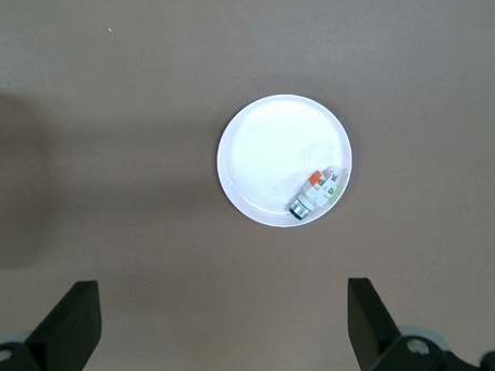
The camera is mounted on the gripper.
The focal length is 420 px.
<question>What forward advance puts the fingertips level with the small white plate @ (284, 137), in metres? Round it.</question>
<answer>0.42</answer>
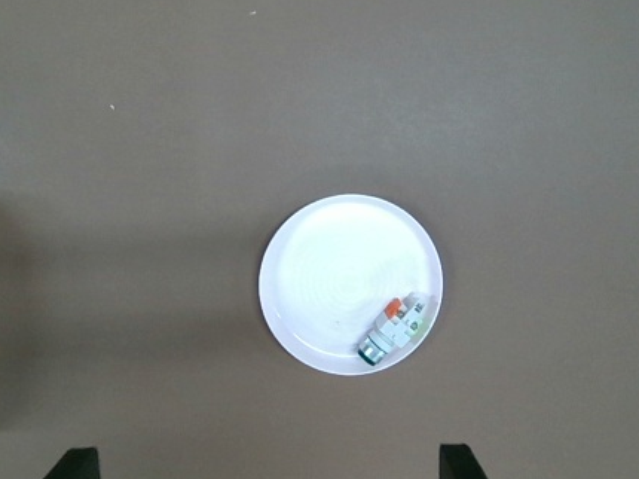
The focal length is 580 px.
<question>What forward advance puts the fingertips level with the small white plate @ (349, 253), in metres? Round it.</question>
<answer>0.43</answer>
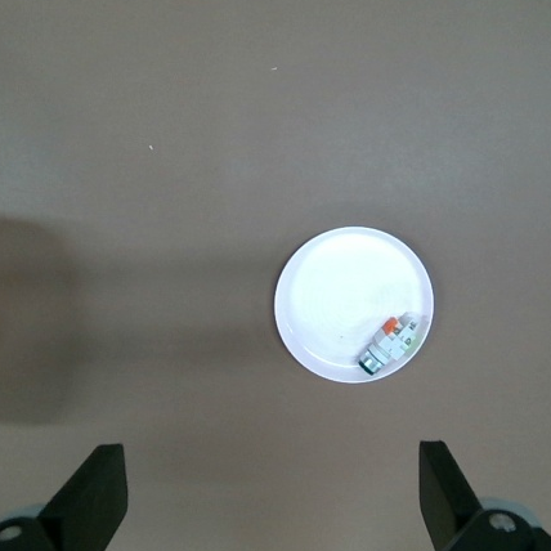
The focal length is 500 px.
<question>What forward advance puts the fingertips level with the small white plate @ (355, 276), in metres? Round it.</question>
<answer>0.43</answer>
